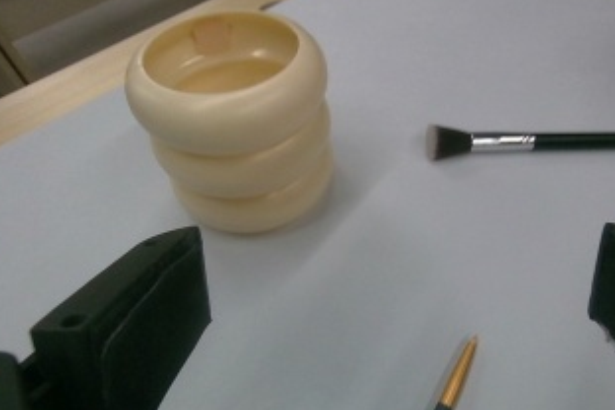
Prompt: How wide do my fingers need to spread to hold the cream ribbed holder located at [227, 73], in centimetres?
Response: approx. 9.7 centimeters

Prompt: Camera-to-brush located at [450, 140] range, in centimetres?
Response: approx. 29.5 centimeters

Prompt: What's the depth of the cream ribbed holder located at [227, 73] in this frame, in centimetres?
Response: approx. 25.9 centimeters

